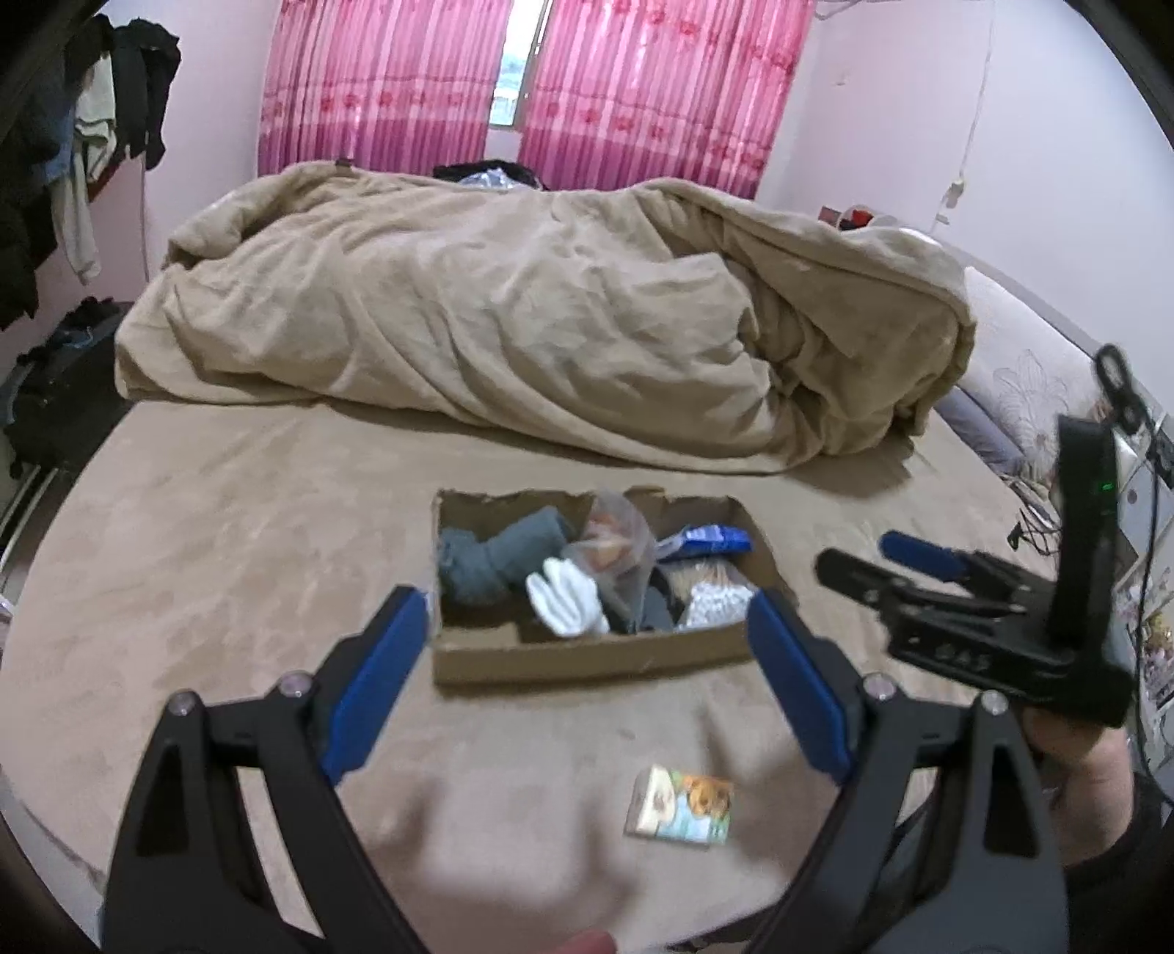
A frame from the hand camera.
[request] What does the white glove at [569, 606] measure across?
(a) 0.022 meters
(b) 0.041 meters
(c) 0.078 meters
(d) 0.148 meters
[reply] (b) 0.041 meters
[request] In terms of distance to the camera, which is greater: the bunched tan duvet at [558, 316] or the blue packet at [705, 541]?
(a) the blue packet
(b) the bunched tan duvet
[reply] (b) the bunched tan duvet
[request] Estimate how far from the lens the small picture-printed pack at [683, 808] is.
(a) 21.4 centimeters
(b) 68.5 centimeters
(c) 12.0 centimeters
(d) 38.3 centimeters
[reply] (a) 21.4 centimeters
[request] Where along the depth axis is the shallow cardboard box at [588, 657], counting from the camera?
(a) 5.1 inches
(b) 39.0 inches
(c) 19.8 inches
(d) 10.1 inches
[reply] (d) 10.1 inches
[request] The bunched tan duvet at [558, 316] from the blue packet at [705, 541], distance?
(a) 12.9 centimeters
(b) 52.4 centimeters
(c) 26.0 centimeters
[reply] (c) 26.0 centimeters
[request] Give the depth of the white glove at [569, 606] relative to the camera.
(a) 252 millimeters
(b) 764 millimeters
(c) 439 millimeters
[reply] (a) 252 millimeters
